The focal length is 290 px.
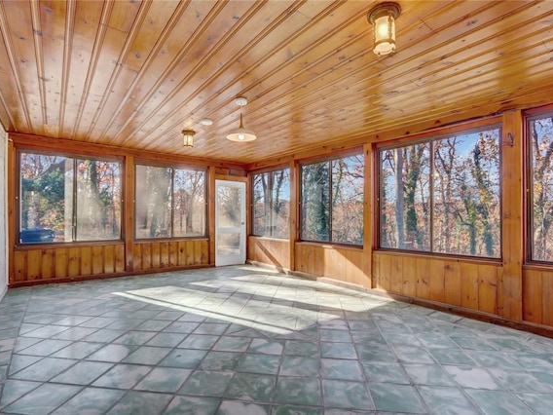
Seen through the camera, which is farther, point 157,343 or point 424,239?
point 424,239

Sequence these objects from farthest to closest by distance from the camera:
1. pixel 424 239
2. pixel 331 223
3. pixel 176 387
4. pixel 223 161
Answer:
pixel 223 161 → pixel 331 223 → pixel 424 239 → pixel 176 387

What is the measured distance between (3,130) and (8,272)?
86.9 inches

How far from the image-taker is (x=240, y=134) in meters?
3.30

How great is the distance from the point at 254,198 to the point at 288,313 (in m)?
4.00

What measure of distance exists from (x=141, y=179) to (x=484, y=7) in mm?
5947

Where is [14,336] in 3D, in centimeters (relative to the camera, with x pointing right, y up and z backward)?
(-256, -126, -294)

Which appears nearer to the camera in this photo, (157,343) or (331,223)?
(157,343)

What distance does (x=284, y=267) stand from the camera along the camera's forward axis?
245 inches

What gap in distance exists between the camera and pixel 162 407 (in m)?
1.85

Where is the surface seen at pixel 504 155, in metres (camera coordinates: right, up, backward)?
(2.60, 0.59, -3.24)

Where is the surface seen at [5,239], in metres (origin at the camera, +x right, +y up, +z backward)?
(-4.15, -0.49, -4.61)

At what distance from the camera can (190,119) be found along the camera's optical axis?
3.89m

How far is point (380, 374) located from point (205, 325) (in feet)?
6.05

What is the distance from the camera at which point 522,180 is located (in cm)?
310

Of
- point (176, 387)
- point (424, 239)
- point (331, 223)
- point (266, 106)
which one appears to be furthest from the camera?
point (331, 223)

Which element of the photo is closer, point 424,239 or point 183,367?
point 183,367

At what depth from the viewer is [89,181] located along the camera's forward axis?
5536 millimetres

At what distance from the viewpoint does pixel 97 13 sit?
1882 mm

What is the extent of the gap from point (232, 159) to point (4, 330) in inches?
187

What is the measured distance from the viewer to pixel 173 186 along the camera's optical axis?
645cm

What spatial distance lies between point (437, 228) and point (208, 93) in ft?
11.0

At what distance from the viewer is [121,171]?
5.85 m
